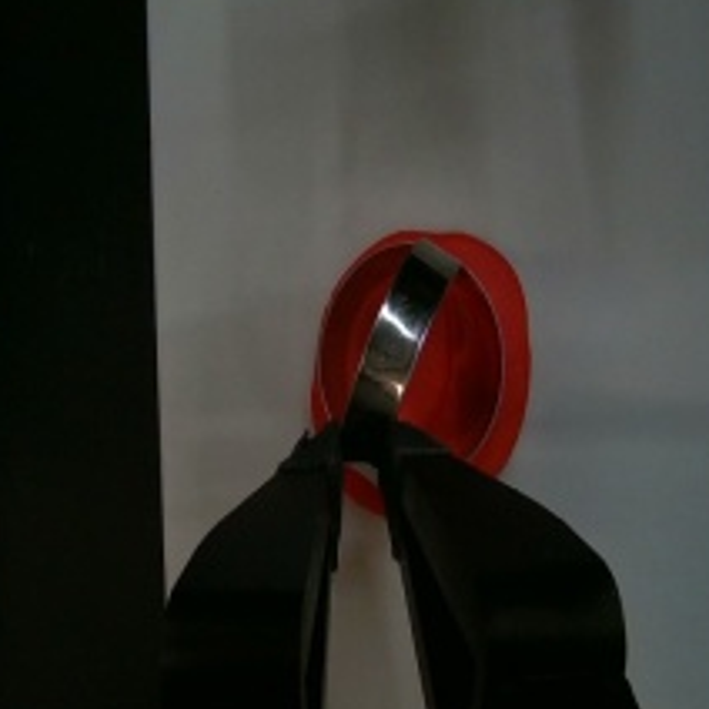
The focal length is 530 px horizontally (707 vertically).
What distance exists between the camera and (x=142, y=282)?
0.225 metres

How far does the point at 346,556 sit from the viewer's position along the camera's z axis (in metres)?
0.197

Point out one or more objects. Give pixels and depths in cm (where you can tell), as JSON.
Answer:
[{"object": "dough", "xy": [479, 356], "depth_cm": 18.7}, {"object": "cutter", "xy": [406, 329]}]

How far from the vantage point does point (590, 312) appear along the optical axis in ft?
0.615

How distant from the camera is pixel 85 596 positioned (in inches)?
8.58

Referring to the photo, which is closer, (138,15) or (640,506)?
(640,506)

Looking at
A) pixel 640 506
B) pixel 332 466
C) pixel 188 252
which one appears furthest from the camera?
pixel 188 252

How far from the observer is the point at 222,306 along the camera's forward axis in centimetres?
21.6

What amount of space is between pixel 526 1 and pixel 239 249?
0.429ft

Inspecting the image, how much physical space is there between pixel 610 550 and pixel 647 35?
135 mm

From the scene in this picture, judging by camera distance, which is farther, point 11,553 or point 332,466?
point 11,553

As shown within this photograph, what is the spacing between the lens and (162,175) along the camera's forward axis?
0.744 ft

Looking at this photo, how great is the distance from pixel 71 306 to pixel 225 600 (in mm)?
199

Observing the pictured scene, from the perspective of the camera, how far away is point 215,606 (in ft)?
0.231

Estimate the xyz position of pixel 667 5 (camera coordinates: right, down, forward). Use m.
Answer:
(0.109, -0.091, 0.191)

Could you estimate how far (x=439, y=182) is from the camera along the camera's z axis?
202 mm

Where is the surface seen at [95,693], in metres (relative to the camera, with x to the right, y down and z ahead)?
(-0.111, 0.109, 0.213)

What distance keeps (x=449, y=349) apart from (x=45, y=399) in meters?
0.181
